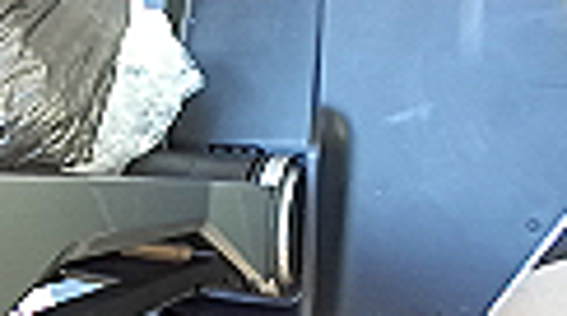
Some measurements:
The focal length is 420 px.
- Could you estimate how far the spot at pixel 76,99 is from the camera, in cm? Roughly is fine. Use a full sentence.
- The spot at pixel 76,99 appears at a camera distance of 29 cm.
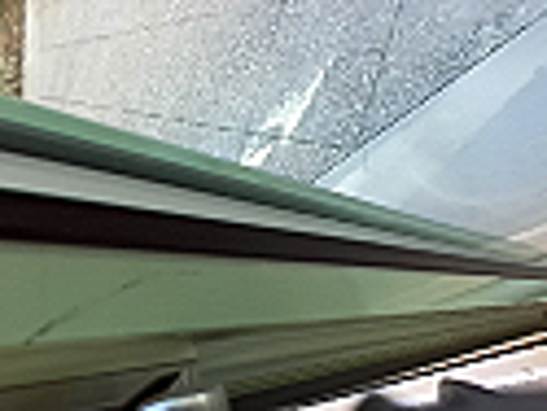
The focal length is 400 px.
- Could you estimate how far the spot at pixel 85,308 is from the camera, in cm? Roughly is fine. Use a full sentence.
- The spot at pixel 85,308 appears at a camera distance of 15 cm.
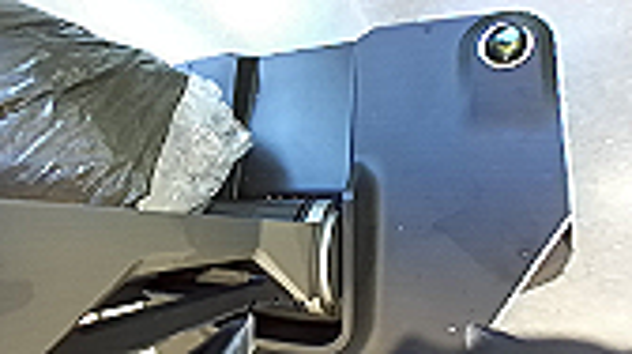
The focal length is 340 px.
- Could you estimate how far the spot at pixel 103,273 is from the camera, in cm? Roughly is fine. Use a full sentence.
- The spot at pixel 103,273 appears at a camera distance of 16 cm.
